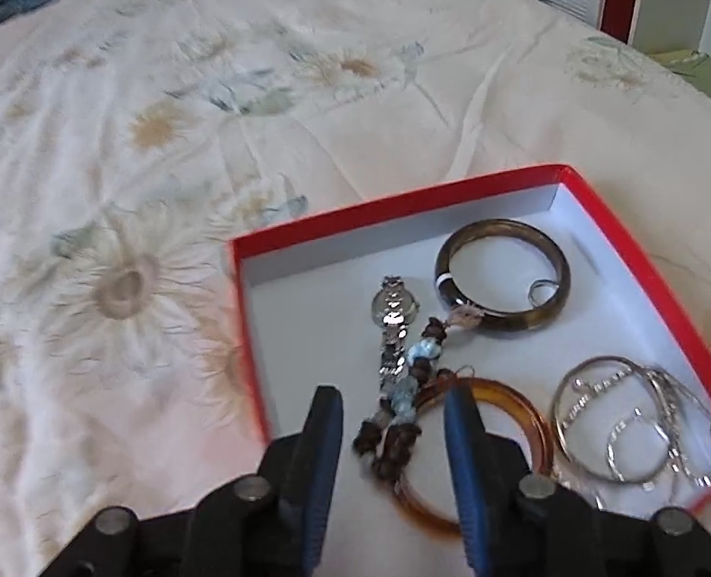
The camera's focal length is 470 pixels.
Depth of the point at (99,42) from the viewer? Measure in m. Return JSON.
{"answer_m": 0.636}
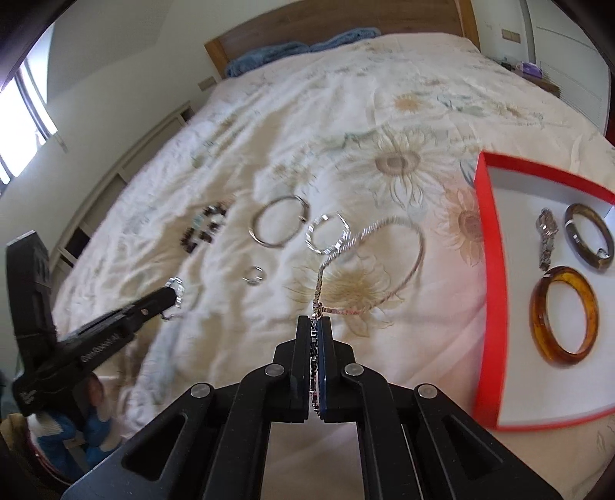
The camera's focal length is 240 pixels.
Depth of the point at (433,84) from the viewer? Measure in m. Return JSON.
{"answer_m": 0.366}
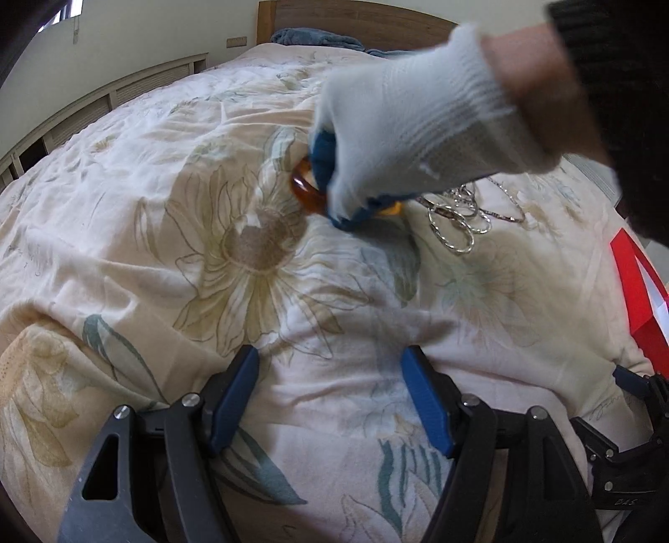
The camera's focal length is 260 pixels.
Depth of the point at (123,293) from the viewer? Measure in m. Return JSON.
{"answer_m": 0.074}
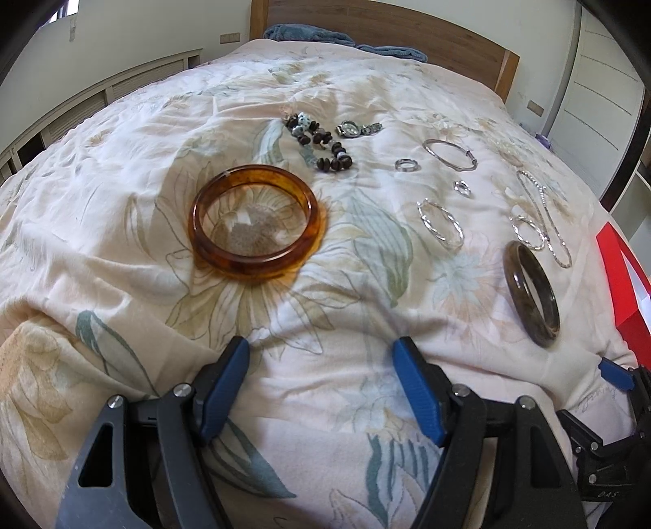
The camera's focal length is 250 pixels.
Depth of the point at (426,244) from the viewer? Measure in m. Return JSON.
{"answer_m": 0.139}
